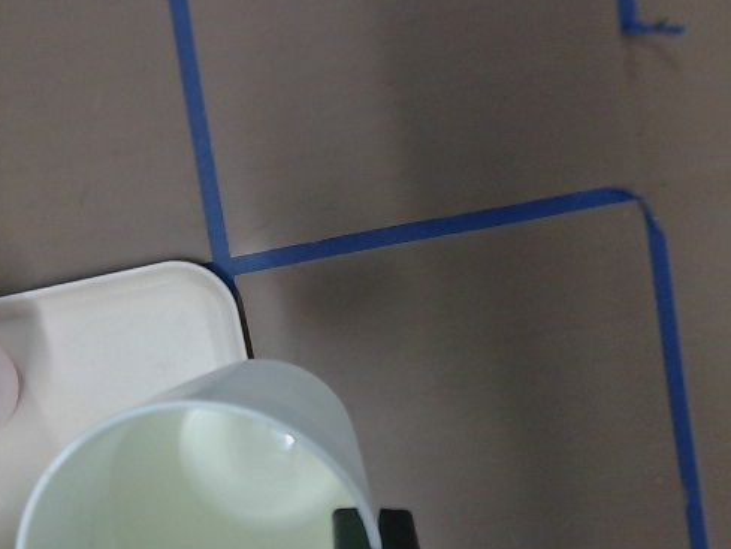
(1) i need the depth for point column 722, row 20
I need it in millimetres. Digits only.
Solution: 398
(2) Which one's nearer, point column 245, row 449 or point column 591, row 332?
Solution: point column 245, row 449
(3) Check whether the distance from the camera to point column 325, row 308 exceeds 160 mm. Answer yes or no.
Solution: Yes
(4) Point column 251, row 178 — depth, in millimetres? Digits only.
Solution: 384
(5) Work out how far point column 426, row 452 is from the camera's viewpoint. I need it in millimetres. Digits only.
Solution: 392
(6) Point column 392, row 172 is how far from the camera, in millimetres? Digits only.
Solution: 389
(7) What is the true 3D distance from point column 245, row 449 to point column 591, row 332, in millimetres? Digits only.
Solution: 245
